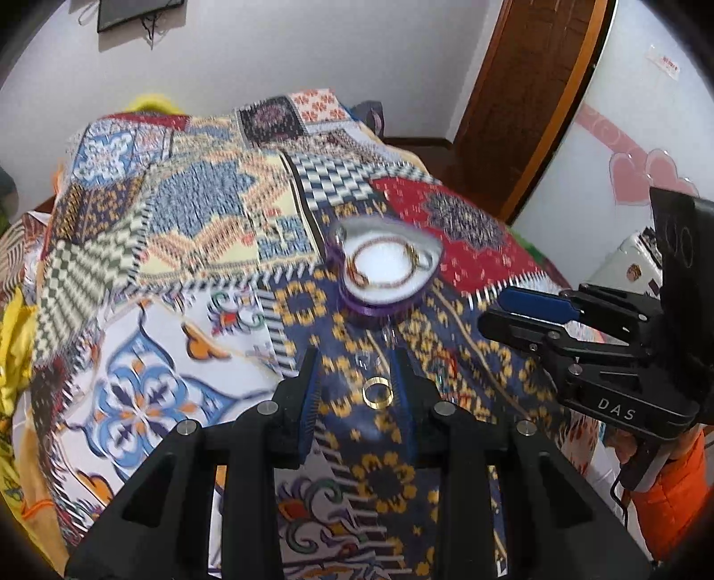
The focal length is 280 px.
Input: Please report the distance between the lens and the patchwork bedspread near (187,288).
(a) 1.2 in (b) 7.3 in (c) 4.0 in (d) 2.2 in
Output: b
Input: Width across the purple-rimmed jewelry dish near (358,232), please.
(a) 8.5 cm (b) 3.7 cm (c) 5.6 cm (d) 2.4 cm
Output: a
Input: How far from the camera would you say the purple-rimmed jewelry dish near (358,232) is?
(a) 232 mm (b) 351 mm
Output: a
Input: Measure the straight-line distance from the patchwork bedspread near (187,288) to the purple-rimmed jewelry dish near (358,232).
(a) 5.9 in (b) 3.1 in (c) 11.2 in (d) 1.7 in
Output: a
